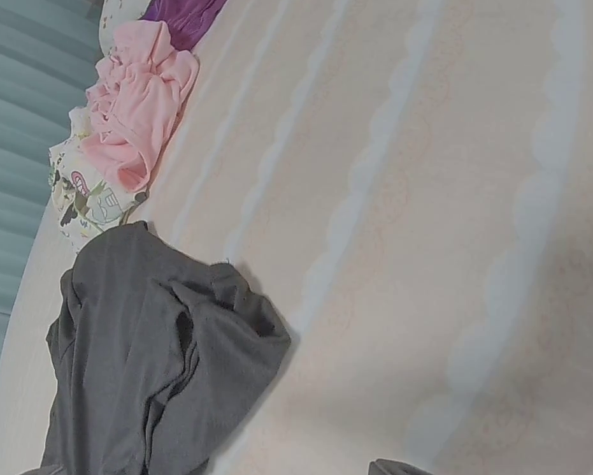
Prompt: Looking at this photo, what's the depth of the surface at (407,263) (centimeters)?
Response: 13.6 centimeters

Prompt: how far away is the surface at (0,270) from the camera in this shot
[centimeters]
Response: 118.7 centimeters

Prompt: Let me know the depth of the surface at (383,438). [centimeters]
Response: 11.1 centimeters

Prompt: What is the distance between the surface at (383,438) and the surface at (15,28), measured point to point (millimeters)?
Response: 1884 millimeters

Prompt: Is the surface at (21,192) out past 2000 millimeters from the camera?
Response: no

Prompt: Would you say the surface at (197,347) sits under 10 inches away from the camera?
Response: yes

